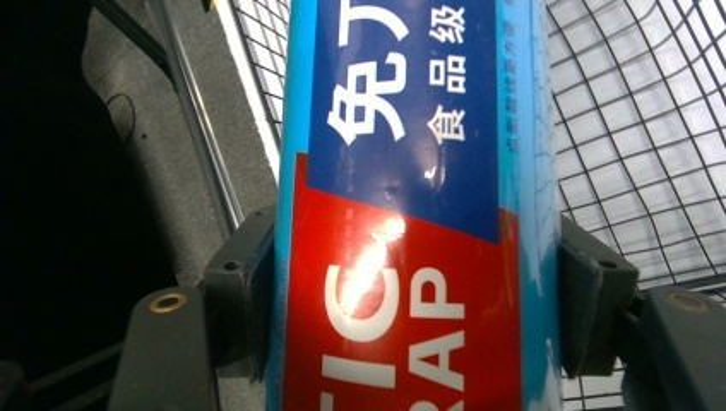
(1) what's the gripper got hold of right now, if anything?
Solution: It has a blue and red printed package between its jaws.
(2) Need depth of pixel column 528, row 141 from the camera. A rough figure will do.
Solution: About 3in.
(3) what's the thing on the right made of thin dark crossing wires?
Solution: It's a wire mesh basket or rack.
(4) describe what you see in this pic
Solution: A dark gripper holds a shiny blue and red package with white Chinese and English lettering, with wire mesh on the right and grey flooring on the left.
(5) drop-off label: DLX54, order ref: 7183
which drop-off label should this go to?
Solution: It should go to DLX54.
(6) How far off is pixel column 403, row 362 from pixel column 153, row 29? A rough figure will do.
Solution: Estimated: 55in.
